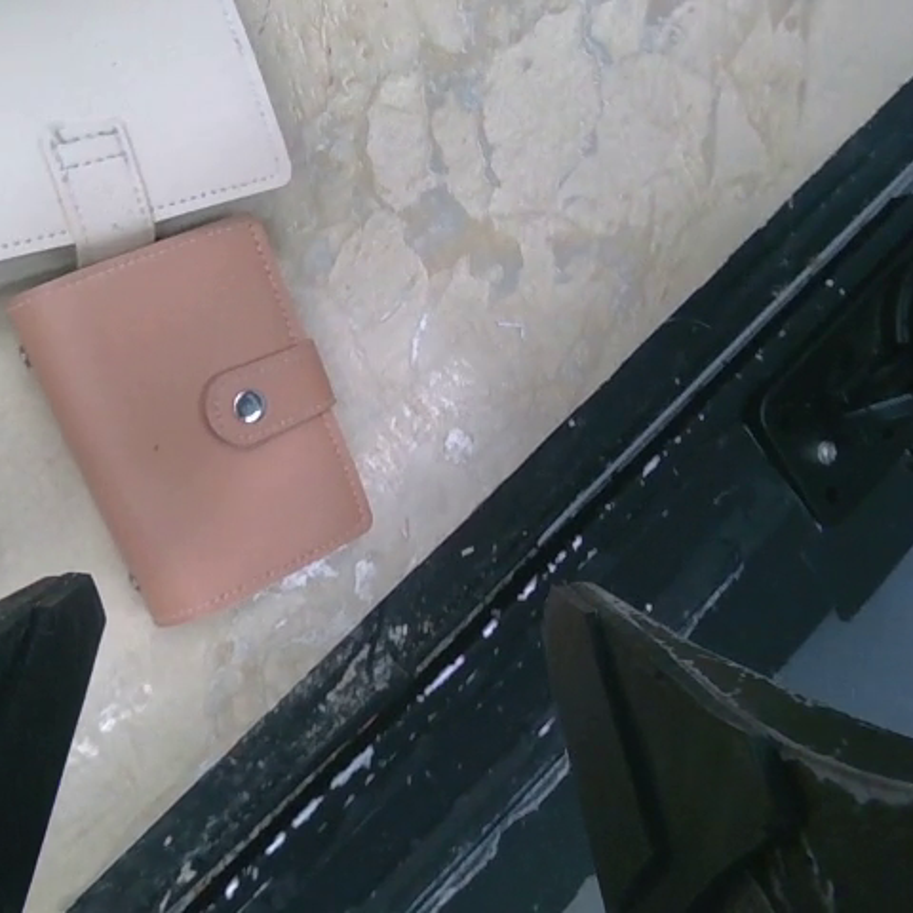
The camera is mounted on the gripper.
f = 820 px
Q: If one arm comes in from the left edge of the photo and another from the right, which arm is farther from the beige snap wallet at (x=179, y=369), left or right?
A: Right
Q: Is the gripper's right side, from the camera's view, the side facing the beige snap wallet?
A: No
